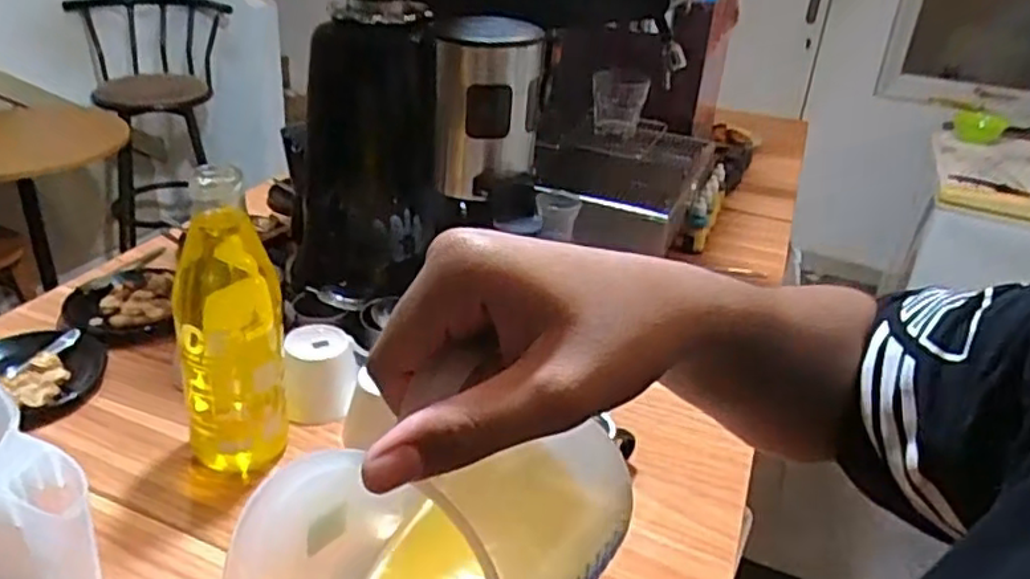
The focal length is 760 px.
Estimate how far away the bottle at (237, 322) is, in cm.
63.2
